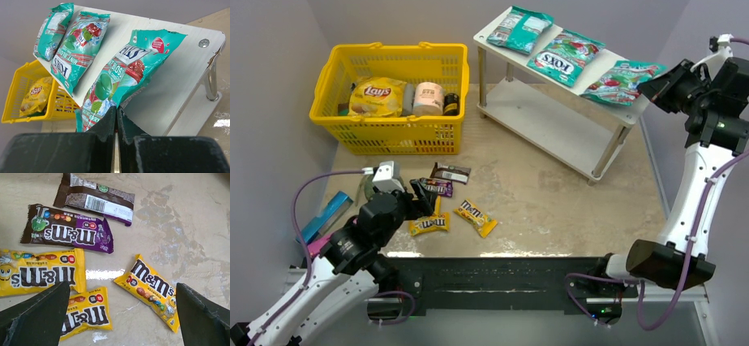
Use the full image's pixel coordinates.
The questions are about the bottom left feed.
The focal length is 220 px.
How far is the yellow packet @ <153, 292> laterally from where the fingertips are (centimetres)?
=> right 4.0 cm
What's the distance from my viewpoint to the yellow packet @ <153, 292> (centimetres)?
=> 33.2 cm
